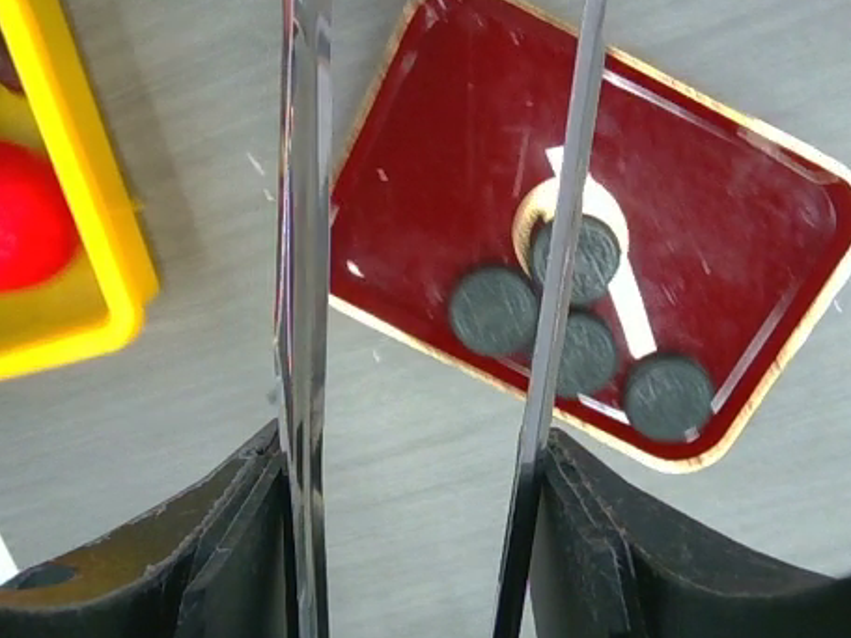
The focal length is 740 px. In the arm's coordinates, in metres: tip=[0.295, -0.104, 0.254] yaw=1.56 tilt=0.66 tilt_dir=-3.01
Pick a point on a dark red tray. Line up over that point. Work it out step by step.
Dark red tray: at (745, 221)
Spot straight below the gripper: (468, 282)
Error right in the image ≈ 0.135 m
Error up in the image ≈ 0.031 m
Image right, in the arm's axes = (cos(yaw), sin(yaw)) = (cos(1.56), sin(1.56)) = (0.011, 1.000)
Image up, in the arm's axes = (-sin(yaw), cos(yaw)) = (-1.000, 0.011)
Move = error right × image right + error up × image up = 0.135 × (0.011, 1.000) + 0.031 × (-1.000, 0.011) = (-0.030, 0.135) m
Target = tip + move = (0.295, -0.104) + (-0.030, 0.135) = (0.265, 0.031) m
Length of the move = √((-0.030)² + 0.135²) = 0.138 m
Lined up to begin with (within 0.02 m)? 0.138 ≥ 0.02, so no
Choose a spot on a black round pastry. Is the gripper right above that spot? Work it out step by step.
Black round pastry: at (670, 388)
Spot straight below the gripper: (468, 282)
Error right in the image ≈ 0.104 m
Error up in the image ≈ -0.053 m
Image right, in the arm's axes = (cos(yaw), sin(yaw)) = (cos(1.56), sin(1.56)) = (0.011, 1.000)
Image up, in the arm's axes = (-sin(yaw), cos(yaw)) = (-1.000, 0.011)
Move = error right × image right + error up × image up = 0.104 × (0.011, 1.000) + (-0.053) × (-1.000, 0.011) = (0.054, 0.103) m
Target = tip + move = (0.295, -0.104) + (0.054, 0.103) = (0.349, -0.001) m
Length of the move = √(0.054² + 0.103²) = 0.116 m
Lined up (within 0.02 m)? 0.116 ≥ 0.02, so no
